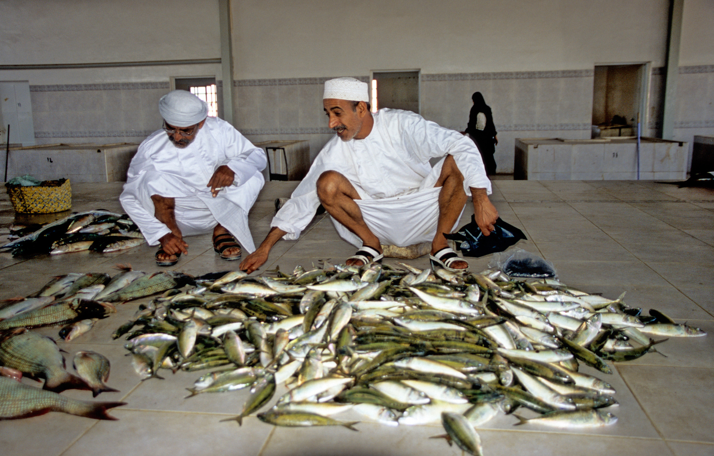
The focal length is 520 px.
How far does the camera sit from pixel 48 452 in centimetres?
151

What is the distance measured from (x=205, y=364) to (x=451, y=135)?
1.86m

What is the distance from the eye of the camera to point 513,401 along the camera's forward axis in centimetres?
167

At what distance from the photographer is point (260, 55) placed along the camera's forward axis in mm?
10125

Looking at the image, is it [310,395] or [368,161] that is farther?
[368,161]

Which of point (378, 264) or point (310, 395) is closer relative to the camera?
point (310, 395)

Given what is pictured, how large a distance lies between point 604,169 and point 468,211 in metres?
4.25

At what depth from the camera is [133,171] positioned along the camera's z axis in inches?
148

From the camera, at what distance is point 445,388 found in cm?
166

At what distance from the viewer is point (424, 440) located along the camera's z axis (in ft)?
5.05

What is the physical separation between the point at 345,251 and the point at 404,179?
2.22 feet

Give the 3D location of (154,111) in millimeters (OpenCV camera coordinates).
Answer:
(-4060, -2333, 10477)

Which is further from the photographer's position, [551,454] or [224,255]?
[224,255]

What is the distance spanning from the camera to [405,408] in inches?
64.5

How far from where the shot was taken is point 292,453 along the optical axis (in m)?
1.49

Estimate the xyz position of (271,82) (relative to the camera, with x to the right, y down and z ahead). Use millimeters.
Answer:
(-1668, -2838, 10195)

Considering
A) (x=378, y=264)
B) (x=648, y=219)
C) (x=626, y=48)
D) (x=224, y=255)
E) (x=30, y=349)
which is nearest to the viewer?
(x=30, y=349)

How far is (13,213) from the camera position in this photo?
5500 mm

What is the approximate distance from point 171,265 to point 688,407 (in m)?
2.89

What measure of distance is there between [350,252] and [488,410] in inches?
82.9

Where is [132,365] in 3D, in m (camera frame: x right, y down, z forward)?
(-0.86, 0.53, 2.01)

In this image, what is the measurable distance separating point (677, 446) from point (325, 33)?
9570 mm

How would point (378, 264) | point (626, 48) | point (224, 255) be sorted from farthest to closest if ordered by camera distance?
point (626, 48)
point (224, 255)
point (378, 264)
